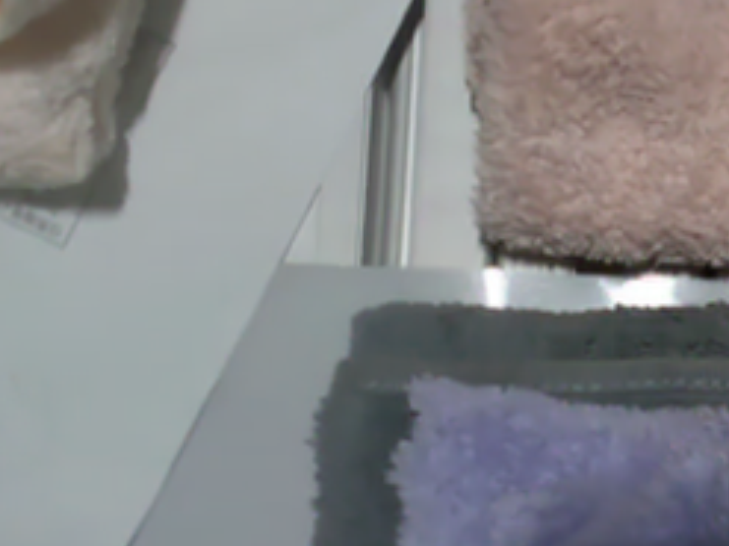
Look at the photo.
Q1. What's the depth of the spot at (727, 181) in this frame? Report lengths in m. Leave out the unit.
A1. 0.252

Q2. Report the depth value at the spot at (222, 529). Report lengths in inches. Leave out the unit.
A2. 11.1

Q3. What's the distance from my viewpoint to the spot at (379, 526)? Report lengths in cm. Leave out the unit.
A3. 22.0

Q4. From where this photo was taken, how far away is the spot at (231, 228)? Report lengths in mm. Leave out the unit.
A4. 293

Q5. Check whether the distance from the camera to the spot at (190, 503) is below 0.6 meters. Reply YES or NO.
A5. YES.

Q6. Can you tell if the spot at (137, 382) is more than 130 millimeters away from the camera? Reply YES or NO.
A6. YES.

